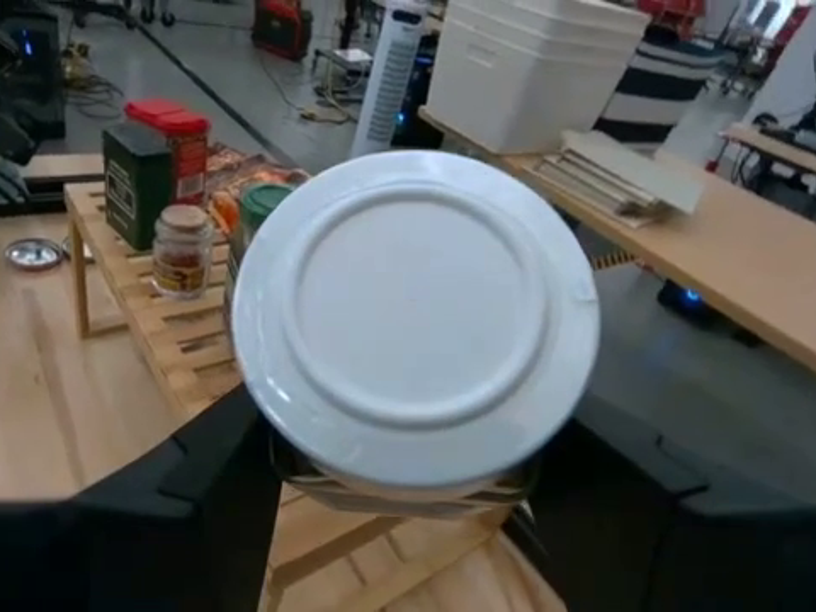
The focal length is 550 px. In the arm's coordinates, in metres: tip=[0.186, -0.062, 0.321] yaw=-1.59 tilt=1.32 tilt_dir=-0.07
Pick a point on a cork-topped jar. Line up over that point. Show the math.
Cork-topped jar: pixel (184, 223)
Going straight down, the gripper lands at: (395, 399)
Error right in the image ≈ -0.099 m
Error up in the image ≈ 0.258 m
Image right, in the arm's axes = (cos(yaw), sin(yaw)) = (cos(-1.59), sin(-1.59)) = (-0.019, -1.000)
Image up, in the arm's axes = (-sin(yaw), cos(yaw)) = (1.000, -0.019)
Move = error right * image right + error up * image up = -0.099 * (-0.019, -1.000) + 0.258 * (1.000, -0.019) = (0.260, 0.094) m
Goal = tip + move = (0.186, -0.062) + (0.260, 0.094) = (0.446, 0.032) m
Distance to move = sqrt(0.260^2 + 0.094^2) = 0.276 m
Lined up to begin with (within 0.02 m)? 0.276 >= 0.02, so no
